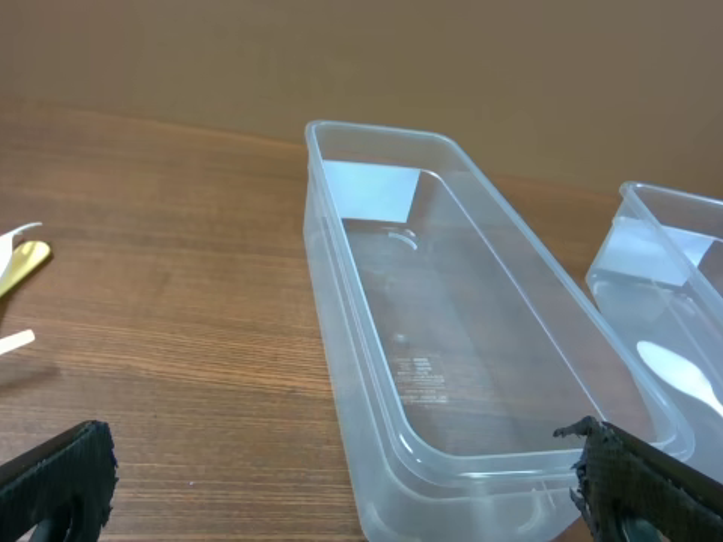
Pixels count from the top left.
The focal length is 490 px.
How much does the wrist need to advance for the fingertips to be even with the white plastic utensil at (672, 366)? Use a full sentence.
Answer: In the pointing direction, the distance still to close between the jaws and the white plastic utensil at (672, 366) is 23.9 cm.
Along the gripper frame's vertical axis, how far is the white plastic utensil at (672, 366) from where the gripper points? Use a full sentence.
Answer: The up/down move of the end effector in its own frame that lines it up with the white plastic utensil at (672, 366) is 16.2 cm down.
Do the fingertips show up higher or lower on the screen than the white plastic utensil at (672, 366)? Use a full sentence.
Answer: The fingertips are lower in the picture.
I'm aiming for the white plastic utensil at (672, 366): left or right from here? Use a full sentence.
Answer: With the gripper as reference, the white plastic utensil at (672, 366) sits to the right.
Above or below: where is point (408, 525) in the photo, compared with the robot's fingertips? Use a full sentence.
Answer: Point (408, 525) appears below the robot's fingertips in the photo.
